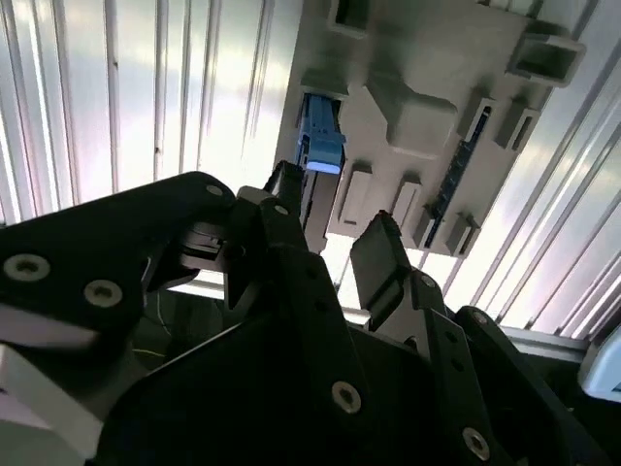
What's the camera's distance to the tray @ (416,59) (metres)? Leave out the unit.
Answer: 0.305
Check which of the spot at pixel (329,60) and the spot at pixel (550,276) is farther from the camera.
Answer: spot at pixel (550,276)
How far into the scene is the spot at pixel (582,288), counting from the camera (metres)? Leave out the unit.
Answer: 0.427
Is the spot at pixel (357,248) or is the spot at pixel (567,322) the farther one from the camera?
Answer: spot at pixel (567,322)
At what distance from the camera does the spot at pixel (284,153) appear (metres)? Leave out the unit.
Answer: 0.349
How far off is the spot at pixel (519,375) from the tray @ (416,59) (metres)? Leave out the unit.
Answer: 0.273
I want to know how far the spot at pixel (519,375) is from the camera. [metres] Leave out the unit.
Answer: 0.096
